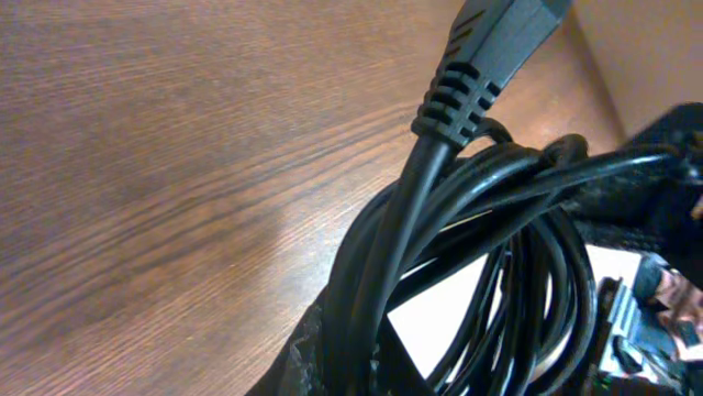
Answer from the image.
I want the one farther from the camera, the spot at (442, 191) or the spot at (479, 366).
It would be the spot at (479, 366).
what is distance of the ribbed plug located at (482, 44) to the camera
The camera is 76 mm from the ribbed plug located at (482, 44).
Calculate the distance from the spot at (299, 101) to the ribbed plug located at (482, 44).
Just about 199 mm.
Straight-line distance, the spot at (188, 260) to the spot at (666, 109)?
approx 845 mm
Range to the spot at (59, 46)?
Depth: 181 mm.
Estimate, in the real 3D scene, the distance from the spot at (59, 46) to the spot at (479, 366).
Roughly 245 mm.
